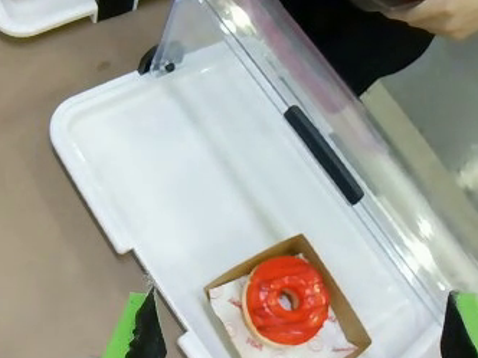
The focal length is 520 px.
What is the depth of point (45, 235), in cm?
48.6
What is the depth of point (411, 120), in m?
2.125
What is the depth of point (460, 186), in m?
2.074
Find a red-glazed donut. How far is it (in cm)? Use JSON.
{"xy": [288, 278], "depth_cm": 52.3}
